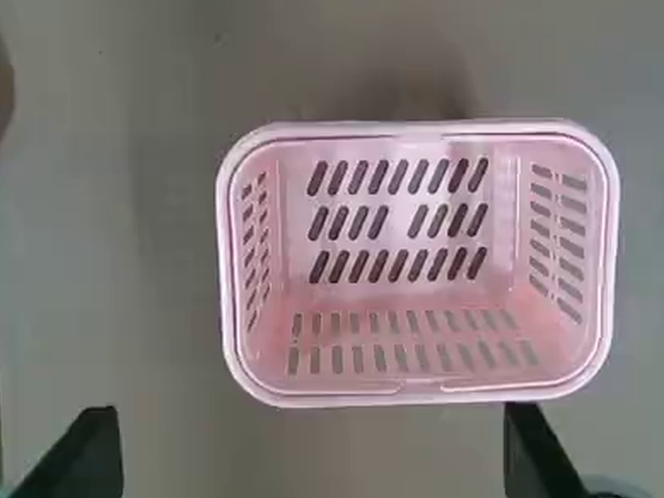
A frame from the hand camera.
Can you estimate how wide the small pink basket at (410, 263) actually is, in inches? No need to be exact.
11 inches
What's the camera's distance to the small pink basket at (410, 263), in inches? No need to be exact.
24 inches
